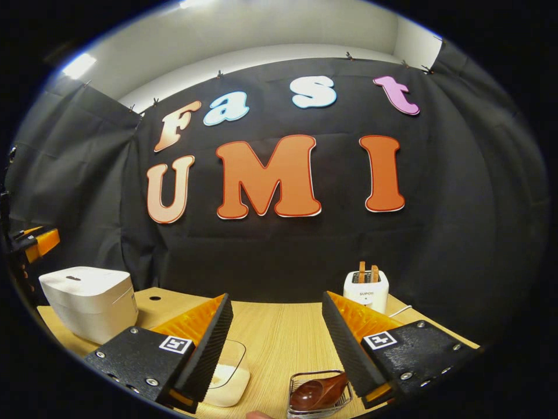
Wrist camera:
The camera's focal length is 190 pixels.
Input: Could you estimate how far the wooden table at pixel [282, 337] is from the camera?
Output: ~37.7 cm
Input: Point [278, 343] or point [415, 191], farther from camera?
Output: point [415, 191]
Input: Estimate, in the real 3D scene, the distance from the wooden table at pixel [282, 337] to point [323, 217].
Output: ~42.8 cm
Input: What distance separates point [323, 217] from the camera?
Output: ~58.4 cm
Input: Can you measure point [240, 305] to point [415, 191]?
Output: ~80.0 cm
